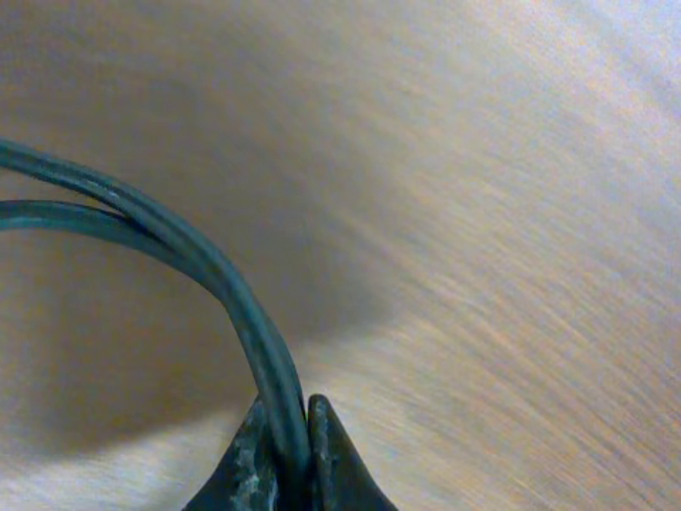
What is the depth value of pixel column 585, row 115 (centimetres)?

Roughly 18.1 cm from the viewpoint.

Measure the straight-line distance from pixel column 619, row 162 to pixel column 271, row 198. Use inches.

roughly 5.5 in

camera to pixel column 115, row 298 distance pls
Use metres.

Approximately 0.110 m.

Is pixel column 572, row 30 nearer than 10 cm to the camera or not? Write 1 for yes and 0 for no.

0

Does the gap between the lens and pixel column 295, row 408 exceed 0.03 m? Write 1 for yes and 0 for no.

1

